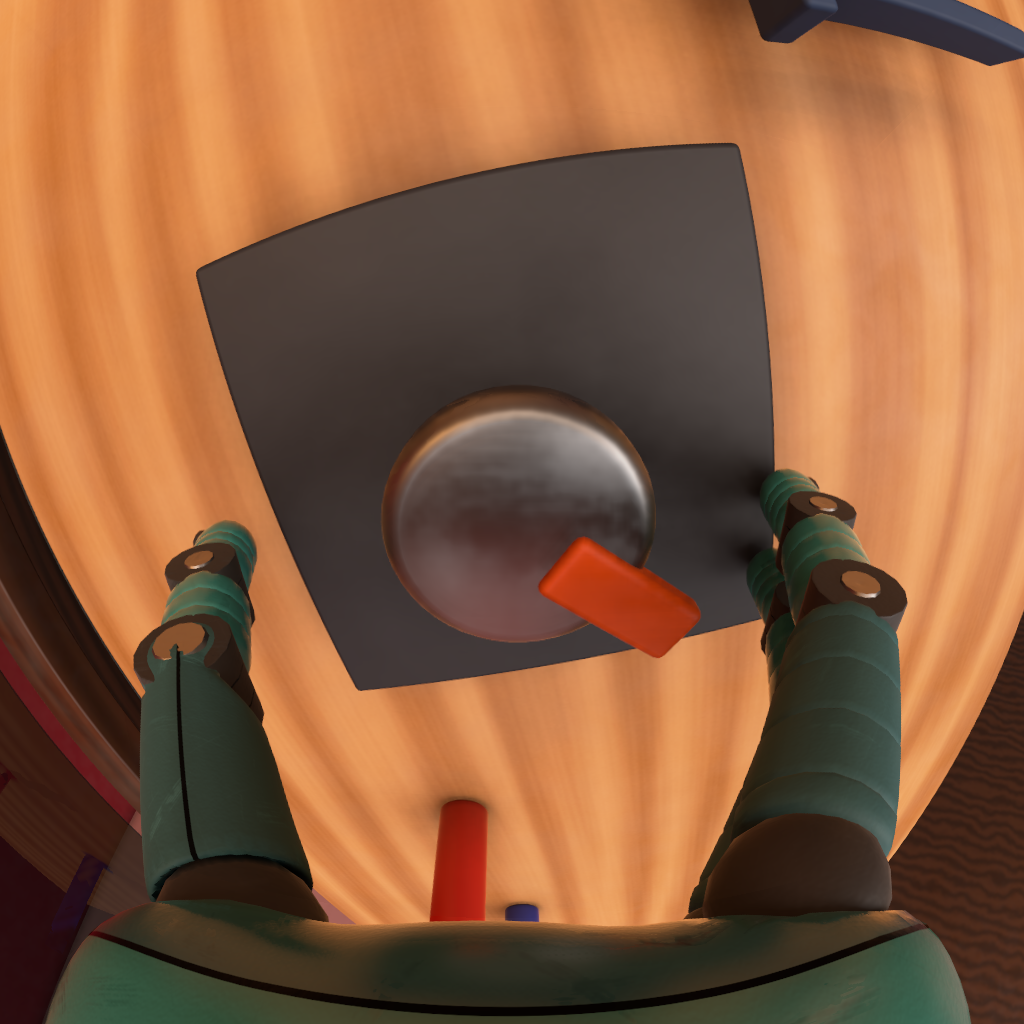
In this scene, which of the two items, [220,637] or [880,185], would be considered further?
[880,185]

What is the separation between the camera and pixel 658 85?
4.47 inches

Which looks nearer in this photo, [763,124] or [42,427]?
[763,124]

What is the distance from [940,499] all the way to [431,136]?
0.240 metres

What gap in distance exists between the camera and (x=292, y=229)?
0.338ft

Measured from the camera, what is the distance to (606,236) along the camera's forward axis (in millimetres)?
105

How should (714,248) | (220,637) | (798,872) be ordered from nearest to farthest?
1. (798,872)
2. (220,637)
3. (714,248)

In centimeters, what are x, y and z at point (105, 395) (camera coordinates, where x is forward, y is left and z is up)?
(15.1, 15.5, 4.4)

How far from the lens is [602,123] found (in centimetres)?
12.0

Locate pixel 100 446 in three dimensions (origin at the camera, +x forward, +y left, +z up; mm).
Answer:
(160, 164, 26)

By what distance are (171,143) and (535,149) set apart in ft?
0.400

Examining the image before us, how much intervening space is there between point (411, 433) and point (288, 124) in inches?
4.28

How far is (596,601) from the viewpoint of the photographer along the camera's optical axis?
93mm

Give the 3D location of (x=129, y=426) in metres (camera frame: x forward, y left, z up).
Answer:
(0.157, 0.145, 0.032)

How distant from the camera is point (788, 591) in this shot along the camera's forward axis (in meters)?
0.088

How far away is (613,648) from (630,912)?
341 mm

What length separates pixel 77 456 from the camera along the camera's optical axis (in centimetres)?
16.1

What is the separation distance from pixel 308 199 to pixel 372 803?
0.929 feet

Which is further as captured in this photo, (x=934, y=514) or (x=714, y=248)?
(x=934, y=514)

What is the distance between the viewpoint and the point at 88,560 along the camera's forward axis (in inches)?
7.17

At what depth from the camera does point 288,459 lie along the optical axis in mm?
128

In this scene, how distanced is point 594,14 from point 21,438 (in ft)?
0.906

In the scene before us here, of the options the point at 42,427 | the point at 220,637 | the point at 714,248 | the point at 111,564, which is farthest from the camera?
the point at 111,564
